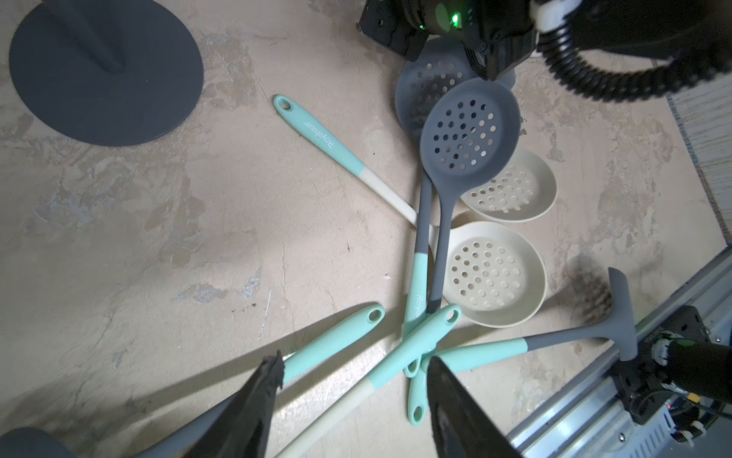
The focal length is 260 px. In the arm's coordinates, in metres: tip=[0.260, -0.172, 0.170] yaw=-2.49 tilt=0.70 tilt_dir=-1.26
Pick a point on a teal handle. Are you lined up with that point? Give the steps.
Teal handle: pixel (296, 115)
Going straight down, the gripper lands at: (311, 311)
Offset right in the picture ~ -0.020 m
Offset up in the picture ~ 0.174 m
Picture right, in the arm's axes = (cos(yaw), sin(yaw)) = (cos(-2.49), sin(-2.49)) = (-0.795, -0.606)
Picture up, in the arm's axes = (-sin(yaw), cos(yaw)) = (0.606, -0.795)
Move = offset right * picture right + offset up * picture up = -0.020 * (-0.795, -0.606) + 0.174 * (0.606, -0.795) = (0.121, -0.126) m
New position = tip + move = (0.260, -0.172) + (0.121, -0.126) = (0.381, -0.298) m
Distance to move = sqrt(0.121**2 + (-0.126)**2) = 0.175 m
Lined up (within 0.02 m)? 0.175 >= 0.02, so no
